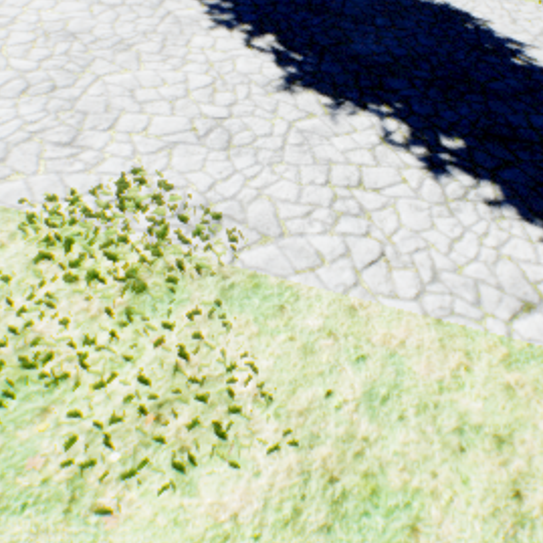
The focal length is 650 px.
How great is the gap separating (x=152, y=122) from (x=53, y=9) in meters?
3.40

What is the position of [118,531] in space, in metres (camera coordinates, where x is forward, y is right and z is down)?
(4.23, -0.87, 1.45)

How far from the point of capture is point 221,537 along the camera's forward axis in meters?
4.27

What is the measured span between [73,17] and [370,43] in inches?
181

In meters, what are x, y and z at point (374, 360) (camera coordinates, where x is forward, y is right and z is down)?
(5.35, 0.83, 0.65)

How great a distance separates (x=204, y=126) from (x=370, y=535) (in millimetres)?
4737

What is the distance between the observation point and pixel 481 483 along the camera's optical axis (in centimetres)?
472

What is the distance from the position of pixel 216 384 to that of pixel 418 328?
5.91 ft

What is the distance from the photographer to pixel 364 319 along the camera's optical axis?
564cm

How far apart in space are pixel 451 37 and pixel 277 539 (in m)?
9.03

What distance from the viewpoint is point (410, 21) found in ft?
35.8

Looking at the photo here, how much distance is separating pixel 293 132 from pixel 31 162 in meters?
2.95

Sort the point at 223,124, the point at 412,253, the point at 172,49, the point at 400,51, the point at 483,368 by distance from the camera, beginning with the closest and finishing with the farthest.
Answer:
the point at 483,368 → the point at 412,253 → the point at 223,124 → the point at 172,49 → the point at 400,51

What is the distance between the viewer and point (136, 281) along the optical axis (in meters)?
5.61

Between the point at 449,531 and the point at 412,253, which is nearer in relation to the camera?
the point at 449,531

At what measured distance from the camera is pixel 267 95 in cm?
820

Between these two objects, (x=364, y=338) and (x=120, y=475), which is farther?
(x=364, y=338)

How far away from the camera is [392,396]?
5.13 m

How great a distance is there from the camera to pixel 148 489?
4.42 meters

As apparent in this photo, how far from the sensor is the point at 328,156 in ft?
24.1

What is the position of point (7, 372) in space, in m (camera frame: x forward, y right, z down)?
(4.87, -1.83, 0.64)

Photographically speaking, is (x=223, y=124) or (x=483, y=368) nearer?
(x=483, y=368)

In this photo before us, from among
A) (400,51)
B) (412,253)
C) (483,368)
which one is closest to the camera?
(483,368)
